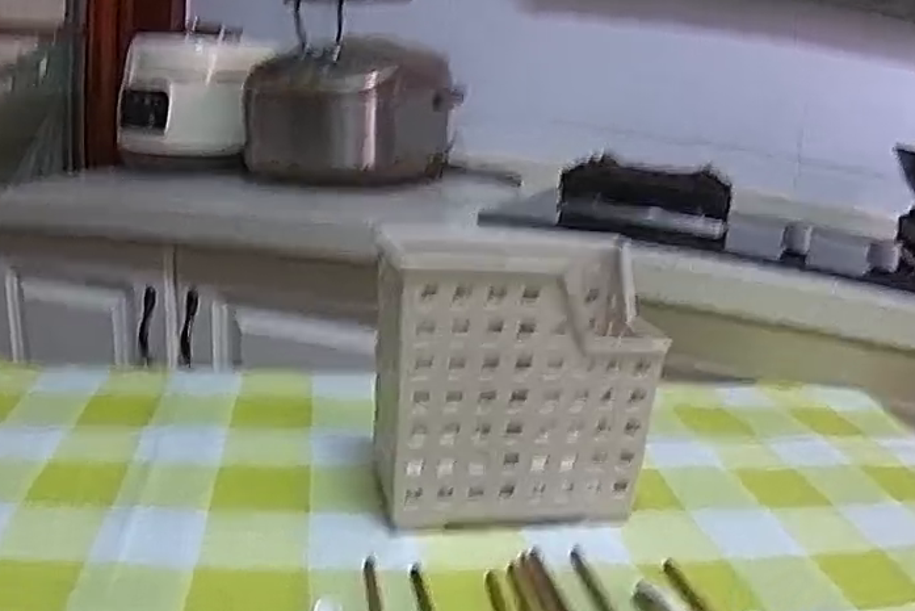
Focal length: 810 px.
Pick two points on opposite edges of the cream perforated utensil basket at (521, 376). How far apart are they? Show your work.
True span ≈ 16.3 cm
Opposite edges: (517, 522), (525, 233)
Span in pixels = √((525 − 517)² + (522 − 233)²) = 289 px
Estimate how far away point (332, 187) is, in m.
1.080
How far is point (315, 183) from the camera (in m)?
1.068
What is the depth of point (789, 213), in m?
1.132
